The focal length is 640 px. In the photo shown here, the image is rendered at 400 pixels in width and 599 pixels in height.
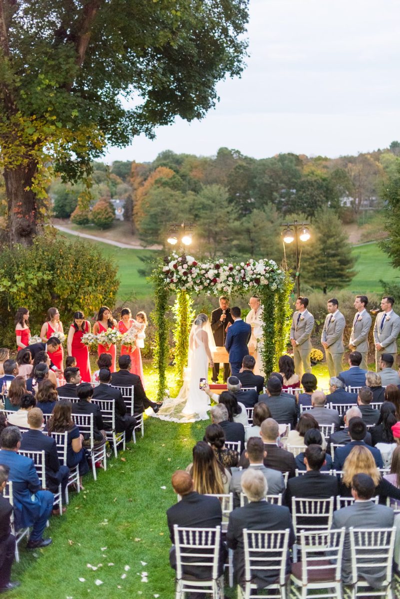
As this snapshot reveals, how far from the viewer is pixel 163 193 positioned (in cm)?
6084

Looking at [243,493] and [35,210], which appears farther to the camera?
[35,210]

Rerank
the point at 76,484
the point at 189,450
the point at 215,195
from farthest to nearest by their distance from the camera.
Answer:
the point at 215,195, the point at 189,450, the point at 76,484

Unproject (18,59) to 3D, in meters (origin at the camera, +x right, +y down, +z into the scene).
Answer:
(-5.03, -6.65, 17.69)

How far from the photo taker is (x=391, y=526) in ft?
18.5

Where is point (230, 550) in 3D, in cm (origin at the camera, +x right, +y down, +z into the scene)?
(30, 241, 613)

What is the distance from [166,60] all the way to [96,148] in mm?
4103

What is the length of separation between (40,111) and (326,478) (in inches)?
564

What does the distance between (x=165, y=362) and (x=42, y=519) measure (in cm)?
656

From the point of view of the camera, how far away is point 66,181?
2175 cm

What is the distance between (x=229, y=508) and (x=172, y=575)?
3.38 feet

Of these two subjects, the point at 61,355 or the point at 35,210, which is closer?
the point at 61,355

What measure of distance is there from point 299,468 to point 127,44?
16.8 m

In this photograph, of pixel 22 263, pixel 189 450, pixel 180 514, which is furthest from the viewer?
pixel 22 263

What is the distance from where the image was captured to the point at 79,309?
17141mm

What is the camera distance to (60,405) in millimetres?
7922

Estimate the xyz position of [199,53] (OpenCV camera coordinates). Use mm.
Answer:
(-18, -8689, 22516)

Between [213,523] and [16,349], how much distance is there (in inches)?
541

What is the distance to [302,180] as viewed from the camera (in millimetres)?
63875

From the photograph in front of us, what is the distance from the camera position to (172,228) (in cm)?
1675

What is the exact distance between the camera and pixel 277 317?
14.3 meters

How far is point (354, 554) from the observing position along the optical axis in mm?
5410

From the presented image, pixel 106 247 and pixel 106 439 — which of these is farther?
pixel 106 247
